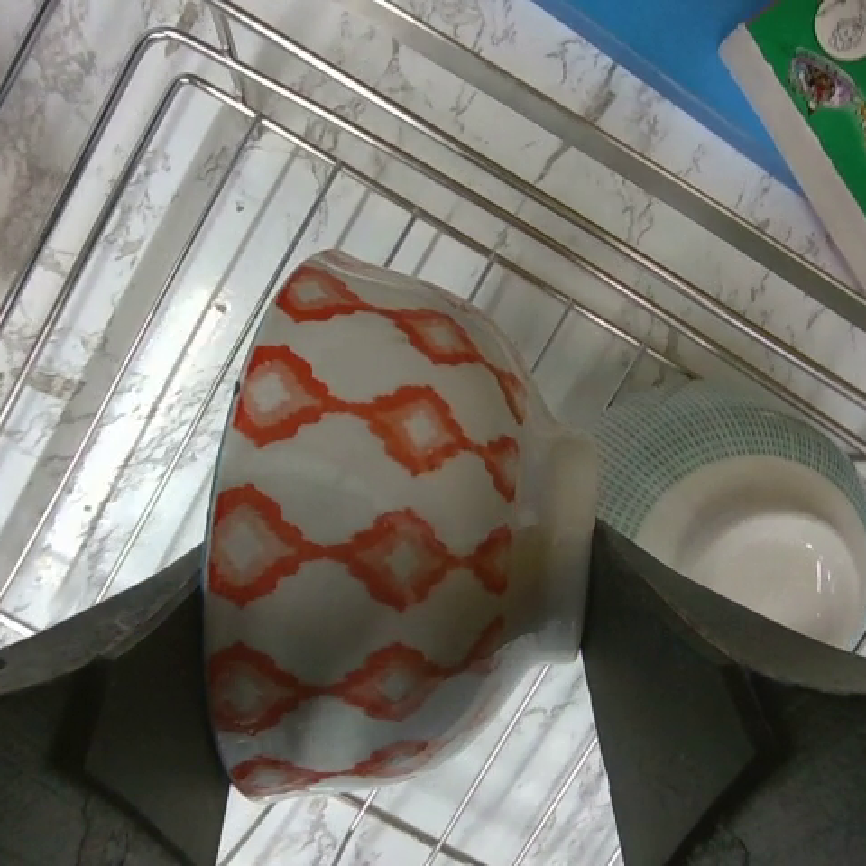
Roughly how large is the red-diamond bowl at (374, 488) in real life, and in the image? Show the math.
Actual size ~ 8.6 cm
Opposite edges: (372, 782), (427, 286)
Size in pixels = sqrt((427 - 372)**2 + (782 - 286)**2) = 499 px
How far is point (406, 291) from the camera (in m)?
0.128
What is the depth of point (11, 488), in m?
0.266
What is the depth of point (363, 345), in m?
0.113
